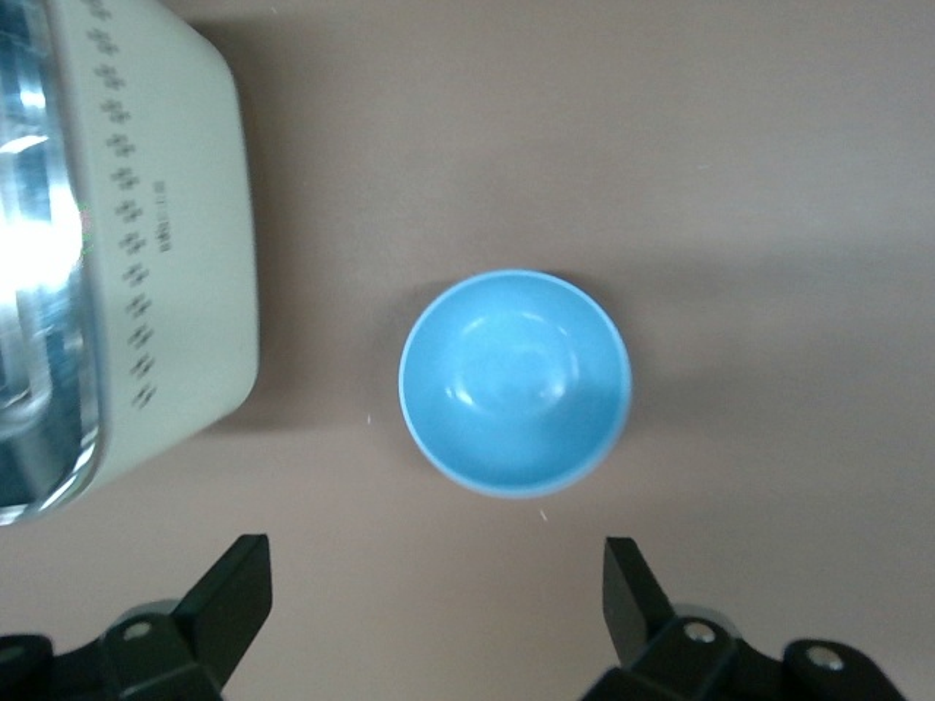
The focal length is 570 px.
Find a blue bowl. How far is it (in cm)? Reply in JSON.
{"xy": [514, 365], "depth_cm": 36.4}
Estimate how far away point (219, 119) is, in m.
0.31
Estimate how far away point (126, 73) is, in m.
0.23
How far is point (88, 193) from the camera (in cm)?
21.1
